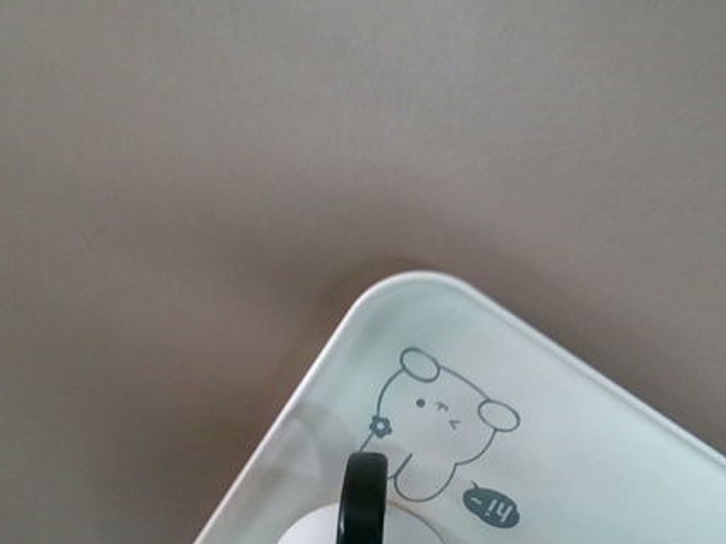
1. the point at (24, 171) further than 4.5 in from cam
Yep
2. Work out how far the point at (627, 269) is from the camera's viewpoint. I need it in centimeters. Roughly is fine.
Maybe 27 cm.
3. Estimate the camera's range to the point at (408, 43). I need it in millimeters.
263 mm from the camera.
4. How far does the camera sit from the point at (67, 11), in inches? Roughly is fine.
Close to 11 in.
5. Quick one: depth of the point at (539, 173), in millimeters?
It's 269 mm away.
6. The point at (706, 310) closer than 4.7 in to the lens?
Nope
